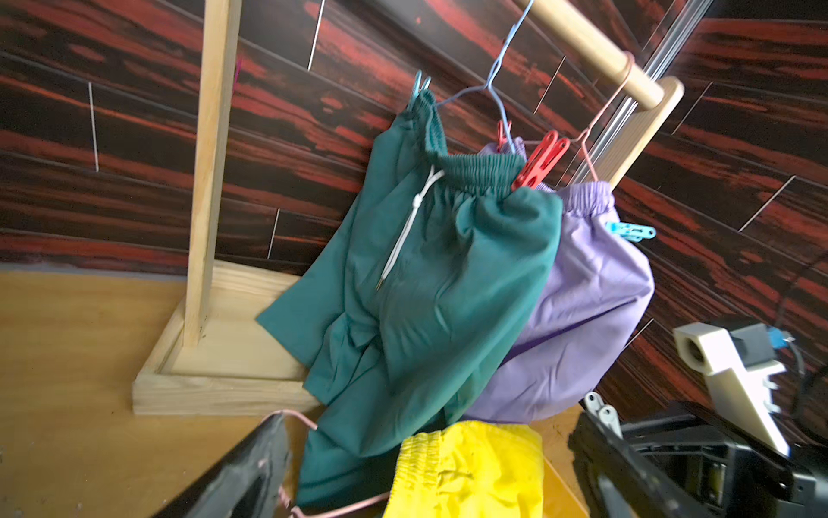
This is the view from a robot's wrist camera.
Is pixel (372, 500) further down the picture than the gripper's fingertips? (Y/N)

Y

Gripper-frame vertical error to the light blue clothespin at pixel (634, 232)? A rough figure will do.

4 centimeters down

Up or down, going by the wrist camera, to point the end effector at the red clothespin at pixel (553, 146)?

up

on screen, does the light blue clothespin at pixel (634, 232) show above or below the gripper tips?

above

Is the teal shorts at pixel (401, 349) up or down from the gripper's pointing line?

down

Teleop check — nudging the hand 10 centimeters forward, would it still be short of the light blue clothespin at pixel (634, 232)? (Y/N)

Y

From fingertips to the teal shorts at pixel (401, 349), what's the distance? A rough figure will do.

26 centimeters

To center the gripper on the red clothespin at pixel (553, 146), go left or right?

right

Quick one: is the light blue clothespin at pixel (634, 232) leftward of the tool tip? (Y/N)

N

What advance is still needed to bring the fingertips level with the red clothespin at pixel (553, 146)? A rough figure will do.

20 centimeters

